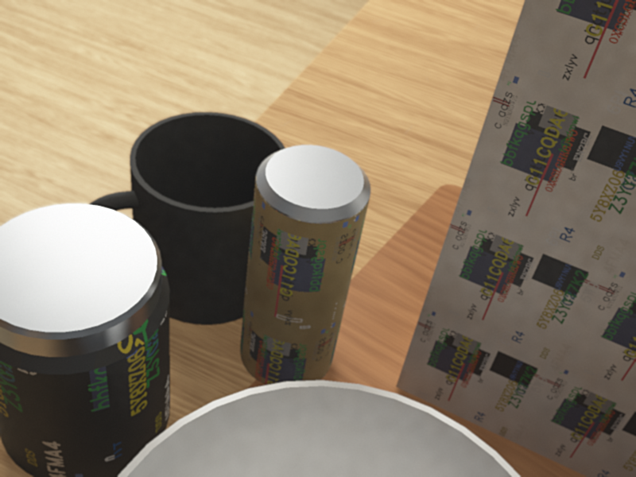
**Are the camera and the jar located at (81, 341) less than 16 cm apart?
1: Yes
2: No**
2

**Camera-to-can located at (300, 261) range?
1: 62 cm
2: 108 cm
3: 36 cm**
3

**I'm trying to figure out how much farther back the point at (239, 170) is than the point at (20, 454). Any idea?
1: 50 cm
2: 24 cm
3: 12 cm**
3

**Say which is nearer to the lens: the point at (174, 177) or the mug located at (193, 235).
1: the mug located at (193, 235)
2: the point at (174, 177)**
1

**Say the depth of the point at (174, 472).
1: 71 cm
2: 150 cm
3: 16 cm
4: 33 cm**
4

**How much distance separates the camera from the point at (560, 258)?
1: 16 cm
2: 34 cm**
2

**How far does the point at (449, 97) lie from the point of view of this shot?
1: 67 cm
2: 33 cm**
1

